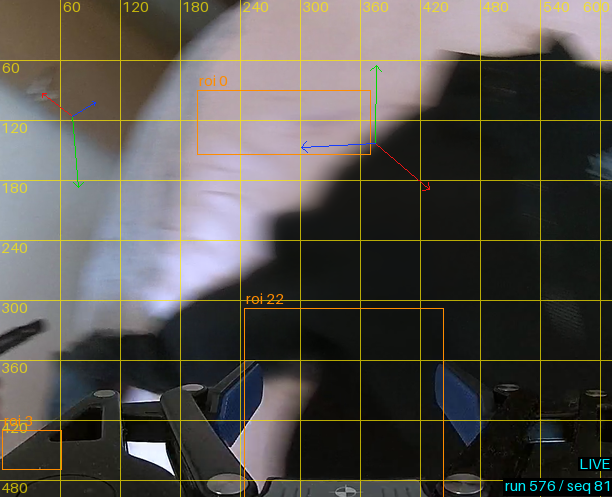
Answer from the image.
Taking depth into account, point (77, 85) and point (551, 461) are 8.0 feet apart.
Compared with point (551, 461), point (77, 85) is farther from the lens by 5.9 feet.
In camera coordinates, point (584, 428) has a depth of 0.2 feet.
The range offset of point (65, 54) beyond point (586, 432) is 5.7 feet.
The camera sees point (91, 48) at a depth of 6.3 feet.
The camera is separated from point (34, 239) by 5.2 feet.
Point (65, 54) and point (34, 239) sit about 3.5 feet from each other.
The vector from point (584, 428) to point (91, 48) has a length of 8.6 feet.
